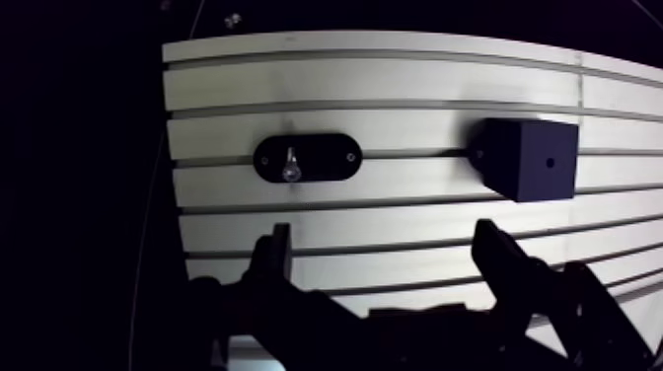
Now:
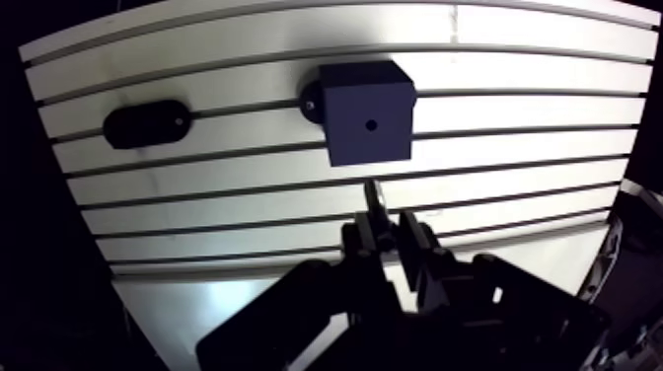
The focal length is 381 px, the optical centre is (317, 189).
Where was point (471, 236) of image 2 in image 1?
hidden
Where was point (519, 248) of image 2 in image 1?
hidden
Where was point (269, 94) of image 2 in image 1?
[440, 141]
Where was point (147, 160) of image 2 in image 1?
[298, 201]
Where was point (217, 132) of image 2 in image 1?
[385, 177]
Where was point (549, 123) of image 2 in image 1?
[641, 182]
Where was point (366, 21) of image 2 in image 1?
[523, 81]
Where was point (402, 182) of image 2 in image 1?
[539, 238]
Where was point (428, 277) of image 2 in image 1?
on the gripper
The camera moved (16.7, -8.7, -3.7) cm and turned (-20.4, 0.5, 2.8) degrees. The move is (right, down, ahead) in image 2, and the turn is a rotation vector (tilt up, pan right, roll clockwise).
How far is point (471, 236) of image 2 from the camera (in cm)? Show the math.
In image 1: hidden, so can't triangulate
Depth: about 49.5 cm
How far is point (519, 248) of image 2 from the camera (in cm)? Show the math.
In image 1: hidden, so can't triangulate
Depth: about 50.0 cm
